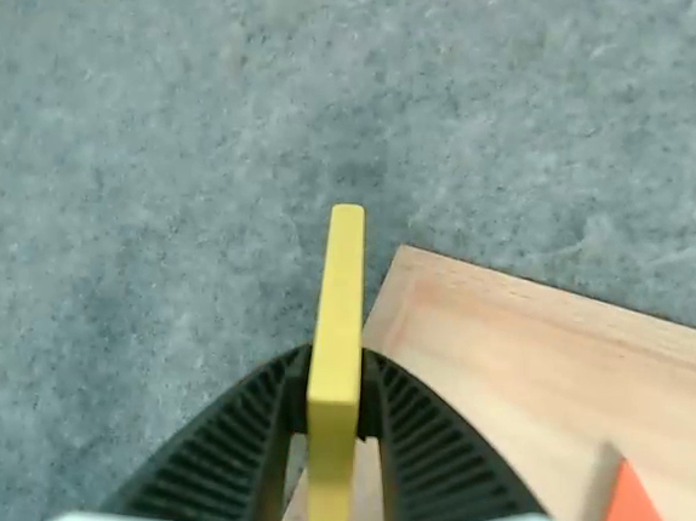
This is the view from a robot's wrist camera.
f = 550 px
**Question:** How far does the point at (688,473) lie from the point of view of this shot?
(A) 28 centimetres
(B) 14 centimetres
**Answer:** B

**Question:** Estimate the camera's range to the point at (363,27).
(A) 24 centimetres
(B) 11 centimetres
(C) 110 centimetres
(D) 51 centimetres
**Answer:** A

**Question:** The point at (337,351) to the point at (602,227), how far?
(A) 6 centimetres
(B) 10 centimetres
**Answer:** B

**Question:** Tell me if the point at (101,387) is nearer to the camera than 40 centimetres.
(A) Yes
(B) No
**Answer:** A

**Question:** I'd like the distance from the camera to the point at (602,227).
(A) 9 centimetres
(B) 17 centimetres
(C) 5 centimetres
(D) 2 centimetres
**Answer:** B

